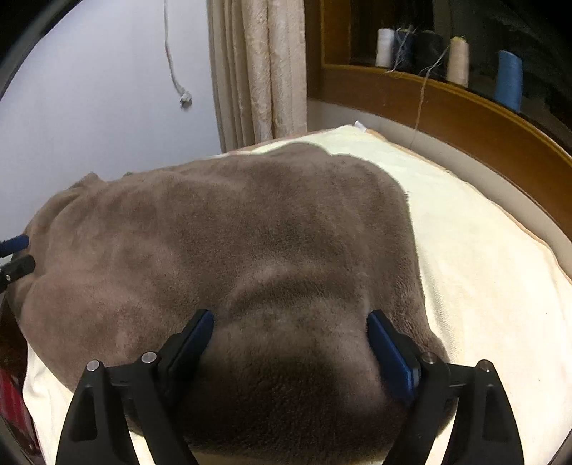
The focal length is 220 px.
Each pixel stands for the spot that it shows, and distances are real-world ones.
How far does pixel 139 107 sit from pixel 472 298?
1082 millimetres

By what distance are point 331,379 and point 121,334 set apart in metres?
0.115

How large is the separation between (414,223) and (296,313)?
16.3 centimetres

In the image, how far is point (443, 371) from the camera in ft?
0.176

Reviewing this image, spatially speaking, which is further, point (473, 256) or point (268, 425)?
point (473, 256)

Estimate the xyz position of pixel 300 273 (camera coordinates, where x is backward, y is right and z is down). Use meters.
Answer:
(-0.104, 0.006, 0.011)

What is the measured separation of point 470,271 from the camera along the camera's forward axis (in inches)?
5.74

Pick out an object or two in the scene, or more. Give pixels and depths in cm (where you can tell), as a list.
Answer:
- cream cloth (476, 272): 14.5 cm
- brown fleece (222, 243): 12.4 cm
- white cord (172, 71)
- beige curtain (261, 72): 41.2 cm
- wooden shelf (465, 107)

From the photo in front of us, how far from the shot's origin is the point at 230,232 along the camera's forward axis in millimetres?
126

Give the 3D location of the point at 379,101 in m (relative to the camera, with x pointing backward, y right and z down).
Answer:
(-0.336, 0.180, -0.291)

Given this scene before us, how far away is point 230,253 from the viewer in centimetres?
11.9

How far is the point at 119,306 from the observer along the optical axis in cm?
10.5

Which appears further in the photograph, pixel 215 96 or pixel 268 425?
pixel 215 96

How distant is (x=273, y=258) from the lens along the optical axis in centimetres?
11.1

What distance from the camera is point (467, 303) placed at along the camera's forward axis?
12.6cm

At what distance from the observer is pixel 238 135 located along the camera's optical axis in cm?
68.9

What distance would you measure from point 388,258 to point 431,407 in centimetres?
7.6

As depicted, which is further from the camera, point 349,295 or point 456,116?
point 456,116
